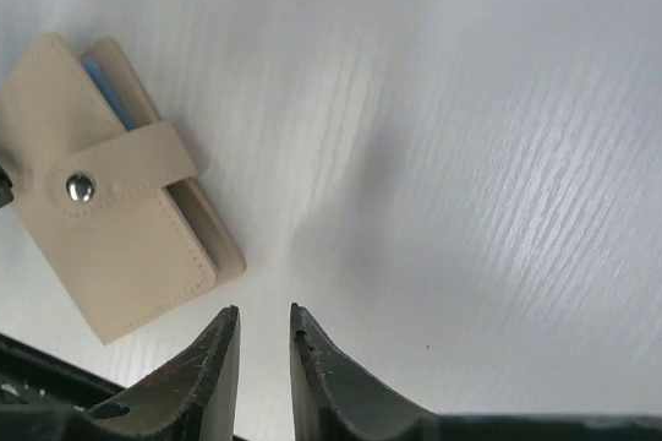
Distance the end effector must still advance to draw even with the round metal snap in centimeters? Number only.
4.1

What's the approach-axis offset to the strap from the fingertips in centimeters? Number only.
5.3

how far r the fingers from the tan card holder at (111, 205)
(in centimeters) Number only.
6.6

